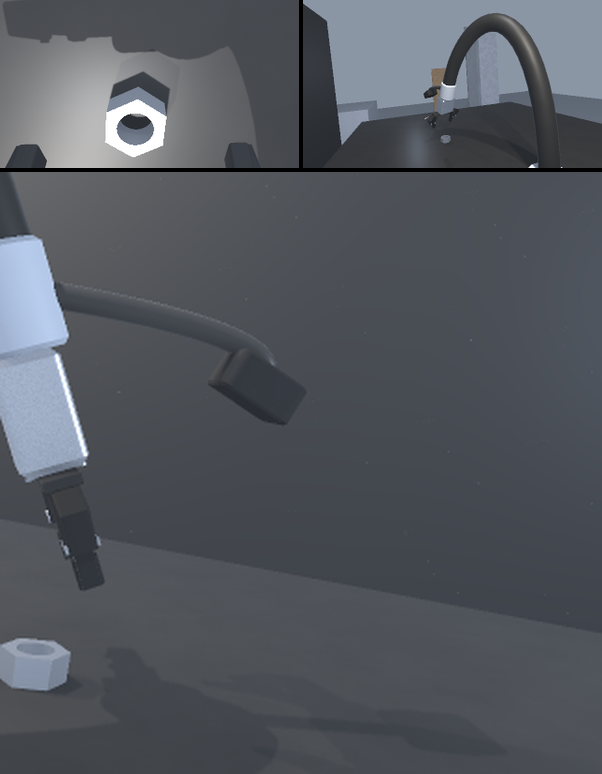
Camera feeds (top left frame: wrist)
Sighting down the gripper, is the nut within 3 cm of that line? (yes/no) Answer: no
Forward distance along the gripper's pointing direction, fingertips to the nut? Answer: About 3.8 cm along the axis.
